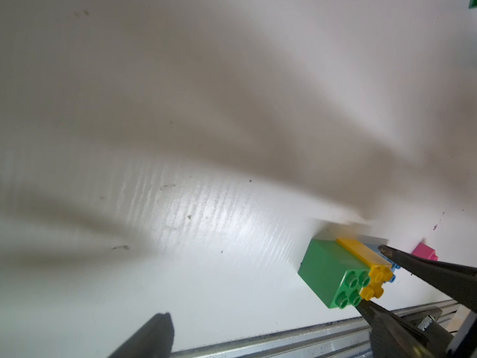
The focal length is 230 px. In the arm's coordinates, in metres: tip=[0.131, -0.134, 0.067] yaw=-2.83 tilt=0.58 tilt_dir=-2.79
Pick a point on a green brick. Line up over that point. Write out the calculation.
Green brick: at (332, 271)
Going straight down, the gripper lands at: (221, 251)
Offset right in the picture ≈ 0.069 m
Offset up in the picture ≈ -0.026 m
Picture right, in the arm's axes = (cos(yaw), sin(yaw)) = (cos(-2.83), sin(-2.83)) = (-0.952, -0.307)
Picture up, in the arm's axes = (-sin(yaw), cos(yaw)) = (0.307, -0.952)
Move = offset right × picture right + offset up × picture up = 0.069 × (-0.952, -0.307) + (-0.026) × (0.307, -0.952) = (-0.074, 0.004) m
New position = tip + move = (0.131, -0.134) + (-0.074, 0.004) = (0.057, -0.130) m
Length of the move = √((-0.074)² + 0.004²) = 0.074 m
Lined up before the move (within 0.02 m)? 0.074 ≥ 0.02, so no
